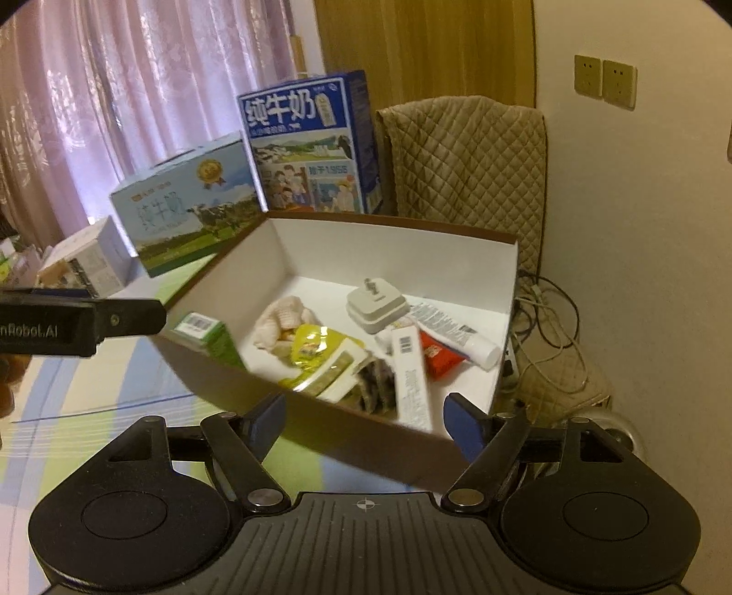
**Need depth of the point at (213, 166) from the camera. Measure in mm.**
523mm

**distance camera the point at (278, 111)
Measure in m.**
0.512m

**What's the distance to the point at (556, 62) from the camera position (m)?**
0.522m

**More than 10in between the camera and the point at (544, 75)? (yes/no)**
Yes

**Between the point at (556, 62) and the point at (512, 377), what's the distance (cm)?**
72.3cm

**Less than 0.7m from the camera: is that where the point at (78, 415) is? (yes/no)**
Yes

